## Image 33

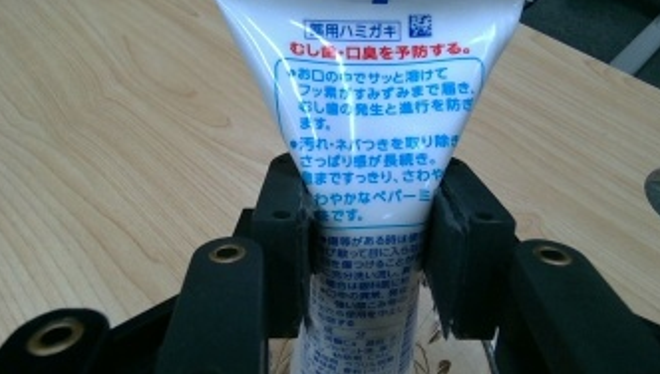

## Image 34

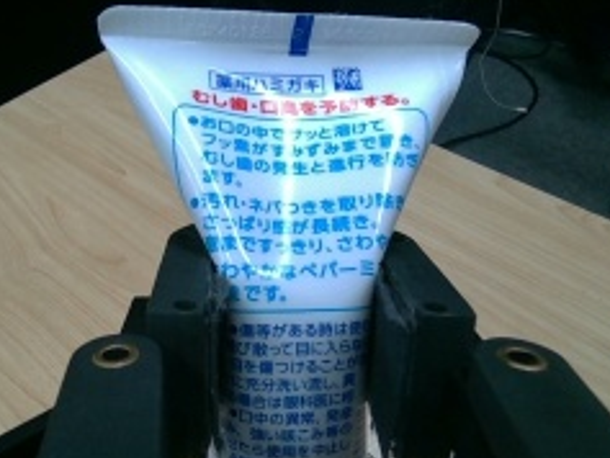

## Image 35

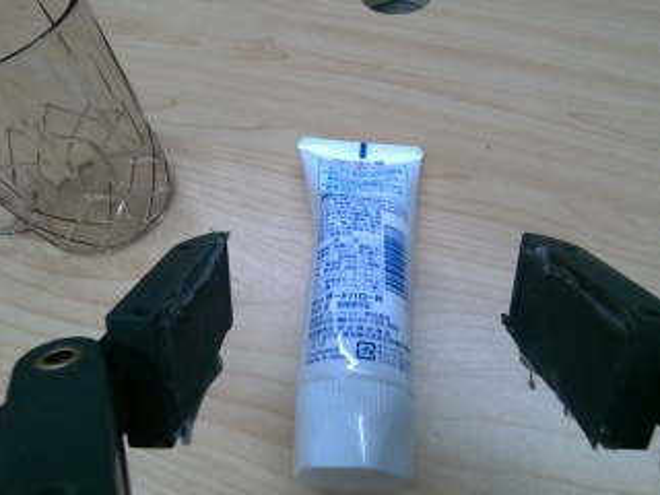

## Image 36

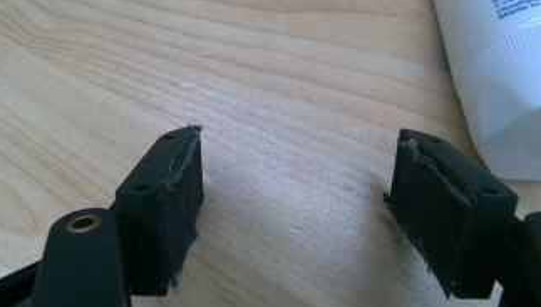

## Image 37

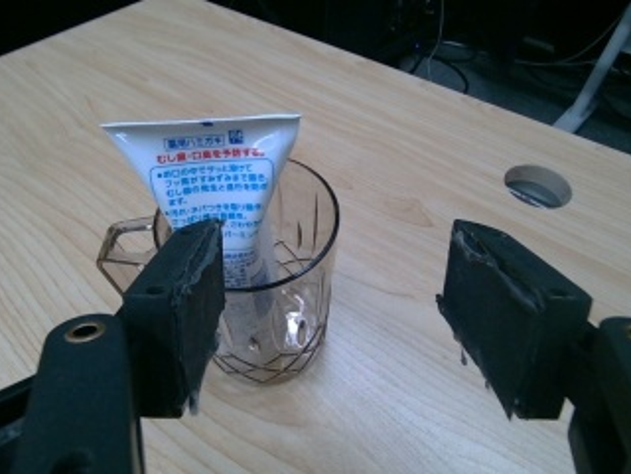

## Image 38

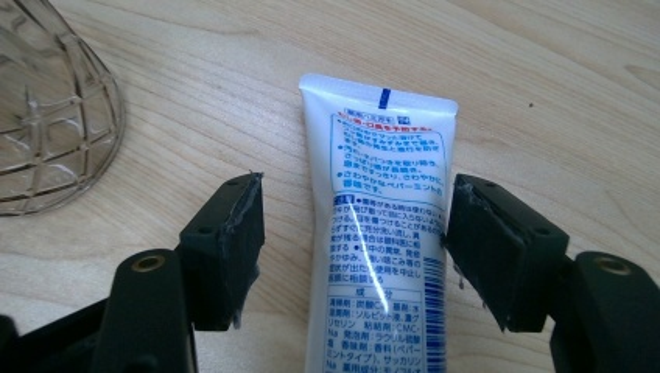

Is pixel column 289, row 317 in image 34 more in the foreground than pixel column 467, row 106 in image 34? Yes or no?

yes

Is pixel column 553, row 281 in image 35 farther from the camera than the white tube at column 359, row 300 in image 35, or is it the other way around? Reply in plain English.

I'd go with the white tube at column 359, row 300 in image 35.

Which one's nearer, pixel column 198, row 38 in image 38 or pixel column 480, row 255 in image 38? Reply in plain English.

The nearer one is pixel column 480, row 255 in image 38.

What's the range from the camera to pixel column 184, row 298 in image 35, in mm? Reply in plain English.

Looks like 77 mm.

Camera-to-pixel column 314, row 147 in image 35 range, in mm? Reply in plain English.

221 mm or so.

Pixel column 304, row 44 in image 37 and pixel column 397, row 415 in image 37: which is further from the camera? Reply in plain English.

Pixel column 304, row 44 in image 37, I'd say.

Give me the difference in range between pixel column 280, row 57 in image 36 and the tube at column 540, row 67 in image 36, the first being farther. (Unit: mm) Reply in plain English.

I'd say 49 mm.

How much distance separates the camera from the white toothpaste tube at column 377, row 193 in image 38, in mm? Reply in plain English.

The depth is 85 mm.

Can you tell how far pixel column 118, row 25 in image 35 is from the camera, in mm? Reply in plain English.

Estimated at 327 mm.

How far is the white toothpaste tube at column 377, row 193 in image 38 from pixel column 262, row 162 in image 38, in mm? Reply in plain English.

60 mm

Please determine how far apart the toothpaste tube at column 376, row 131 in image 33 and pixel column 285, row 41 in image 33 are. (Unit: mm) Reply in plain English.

Roughly 25 mm.

